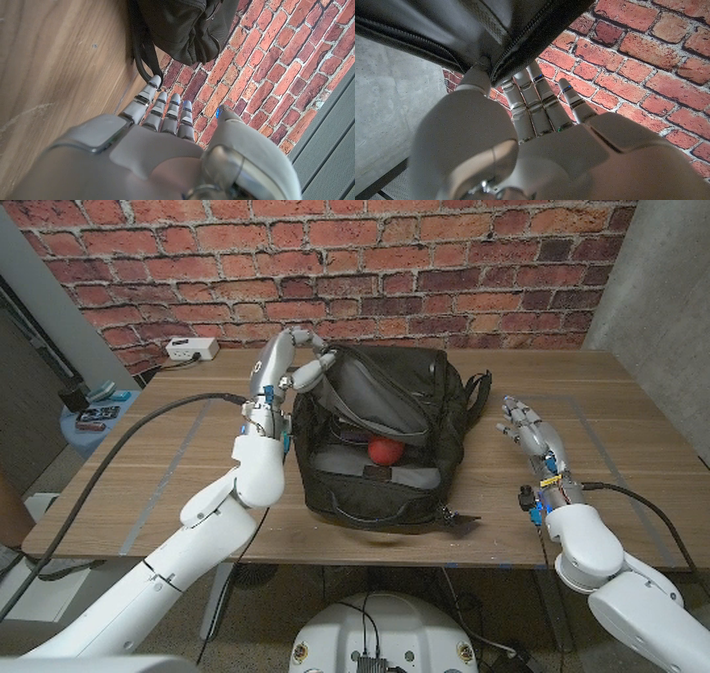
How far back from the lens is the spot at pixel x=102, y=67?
0.236 m

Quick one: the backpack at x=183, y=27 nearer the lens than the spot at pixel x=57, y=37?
no

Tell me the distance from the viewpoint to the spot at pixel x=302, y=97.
0.665 m

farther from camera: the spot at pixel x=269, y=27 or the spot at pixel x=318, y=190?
the spot at pixel x=318, y=190

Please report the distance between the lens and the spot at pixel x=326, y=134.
1.146 m

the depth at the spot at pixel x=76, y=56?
0.171 m

